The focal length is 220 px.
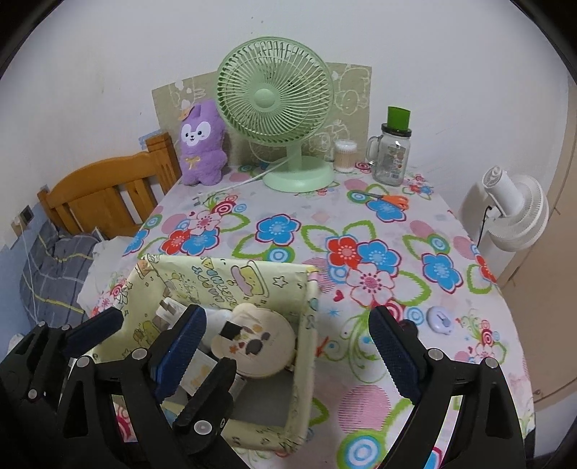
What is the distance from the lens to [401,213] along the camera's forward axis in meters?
0.400

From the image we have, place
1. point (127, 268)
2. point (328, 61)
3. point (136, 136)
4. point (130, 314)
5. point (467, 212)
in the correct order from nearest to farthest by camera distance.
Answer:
point (130, 314) < point (127, 268) < point (328, 61) < point (136, 136) < point (467, 212)

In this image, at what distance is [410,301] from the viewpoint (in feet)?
0.858

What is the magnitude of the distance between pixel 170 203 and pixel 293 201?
301 millimetres

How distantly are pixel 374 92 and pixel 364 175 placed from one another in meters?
0.235

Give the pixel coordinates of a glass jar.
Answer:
(391,153)

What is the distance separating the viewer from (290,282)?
0.206m

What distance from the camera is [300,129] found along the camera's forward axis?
351 mm

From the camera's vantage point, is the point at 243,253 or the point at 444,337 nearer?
the point at 444,337

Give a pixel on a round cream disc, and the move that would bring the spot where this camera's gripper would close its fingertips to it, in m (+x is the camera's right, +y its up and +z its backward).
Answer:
(254, 343), offset (-0.031, -0.055, -0.067)

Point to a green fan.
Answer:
[276, 108]

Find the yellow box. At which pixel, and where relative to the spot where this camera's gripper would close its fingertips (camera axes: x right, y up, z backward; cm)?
[234, 274], offset (-5.1, 1.0, -8.0)

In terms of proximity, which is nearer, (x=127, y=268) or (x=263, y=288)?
(x=263, y=288)

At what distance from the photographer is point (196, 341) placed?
89mm

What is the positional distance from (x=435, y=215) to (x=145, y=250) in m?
0.595

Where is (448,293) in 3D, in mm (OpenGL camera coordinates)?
(239, -69, -260)

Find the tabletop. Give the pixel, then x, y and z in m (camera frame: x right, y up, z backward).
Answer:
(325, 224), at (0.068, 0.041, -0.387)

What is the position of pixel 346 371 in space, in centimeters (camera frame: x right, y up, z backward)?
(6.6, -13.6, -21.0)

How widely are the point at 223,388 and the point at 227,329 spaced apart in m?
0.126

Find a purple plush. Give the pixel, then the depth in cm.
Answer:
(202,144), 46.8 cm

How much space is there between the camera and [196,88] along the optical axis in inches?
17.41

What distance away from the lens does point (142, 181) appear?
0.602m

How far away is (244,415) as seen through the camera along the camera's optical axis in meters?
0.175
